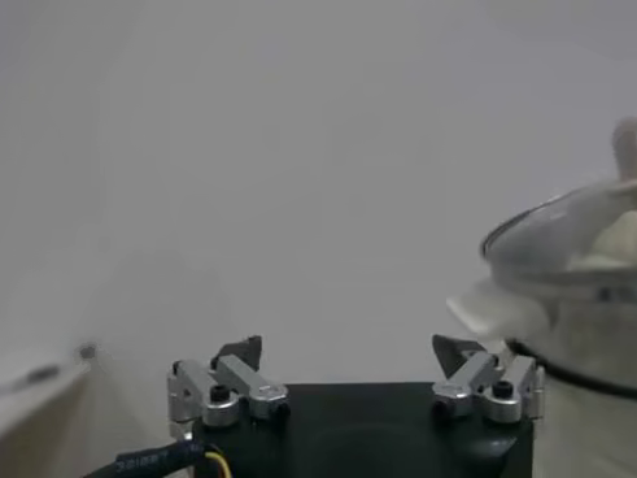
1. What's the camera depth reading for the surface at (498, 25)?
Relative to the camera, the surface at (498, 25) sits at a depth of 564 millimetres.
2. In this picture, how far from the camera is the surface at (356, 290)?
The surface at (356, 290) has a depth from the camera of 601 millimetres.
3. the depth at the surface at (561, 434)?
From the lens, the surface at (561, 434) is about 299 millimetres away.
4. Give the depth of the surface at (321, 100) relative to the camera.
The surface at (321, 100) has a depth from the camera of 575 millimetres.
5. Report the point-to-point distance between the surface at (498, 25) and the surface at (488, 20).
The distance separating the surface at (498, 25) and the surface at (488, 20) is roughly 16 millimetres.
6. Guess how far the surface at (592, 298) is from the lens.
Measured from the camera, the surface at (592, 298) is 222 millimetres away.
